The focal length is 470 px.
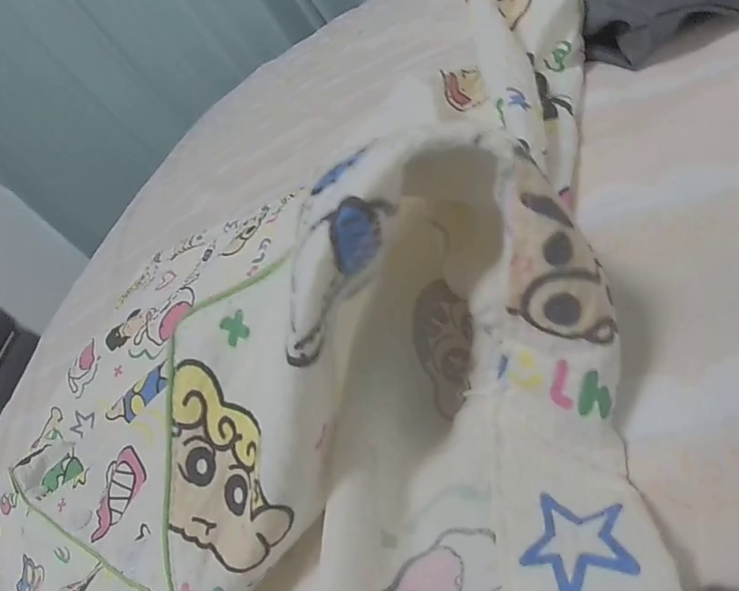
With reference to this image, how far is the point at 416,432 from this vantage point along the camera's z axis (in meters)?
0.116

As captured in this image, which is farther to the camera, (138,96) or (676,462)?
(138,96)

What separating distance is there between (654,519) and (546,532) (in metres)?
0.022

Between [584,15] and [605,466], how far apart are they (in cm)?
21.7

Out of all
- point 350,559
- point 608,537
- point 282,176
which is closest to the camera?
point 608,537

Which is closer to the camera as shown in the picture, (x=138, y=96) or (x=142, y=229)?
(x=142, y=229)

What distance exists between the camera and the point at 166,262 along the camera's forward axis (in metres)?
0.439

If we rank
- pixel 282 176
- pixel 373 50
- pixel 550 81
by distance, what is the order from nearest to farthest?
pixel 550 81
pixel 282 176
pixel 373 50

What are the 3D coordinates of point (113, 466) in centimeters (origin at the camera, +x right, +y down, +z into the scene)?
(-14.8, 8.8, 25.1)

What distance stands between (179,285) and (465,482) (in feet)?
1.029

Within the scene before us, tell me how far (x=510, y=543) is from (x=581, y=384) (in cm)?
3.7

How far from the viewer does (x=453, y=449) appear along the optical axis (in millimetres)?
111

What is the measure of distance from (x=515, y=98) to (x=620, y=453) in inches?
4.98

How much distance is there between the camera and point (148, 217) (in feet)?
2.319

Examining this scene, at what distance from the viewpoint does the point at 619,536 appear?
72mm

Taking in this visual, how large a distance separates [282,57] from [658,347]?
49.56 inches

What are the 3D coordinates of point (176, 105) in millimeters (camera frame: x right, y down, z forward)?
(-721, -680, 1698)

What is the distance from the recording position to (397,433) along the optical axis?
0.377 feet

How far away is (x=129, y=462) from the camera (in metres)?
0.238

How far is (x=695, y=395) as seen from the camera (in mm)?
83

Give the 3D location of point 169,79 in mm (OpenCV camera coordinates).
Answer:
(-724, -746, 1619)

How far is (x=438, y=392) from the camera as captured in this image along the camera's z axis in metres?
0.119
